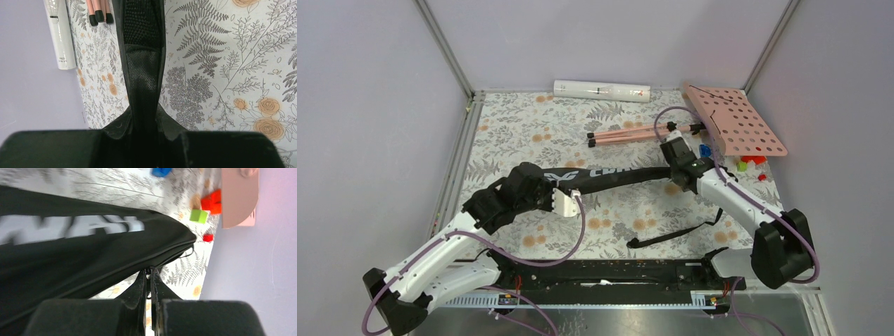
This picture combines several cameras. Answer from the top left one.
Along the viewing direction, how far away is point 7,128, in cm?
50.7 cm.
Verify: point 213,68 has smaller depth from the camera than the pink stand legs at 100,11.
Yes.
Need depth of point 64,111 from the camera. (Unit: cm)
64.9 cm.
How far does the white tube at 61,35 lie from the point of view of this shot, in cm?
52.5 cm.
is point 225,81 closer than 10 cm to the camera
No.
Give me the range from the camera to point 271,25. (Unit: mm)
205 mm.
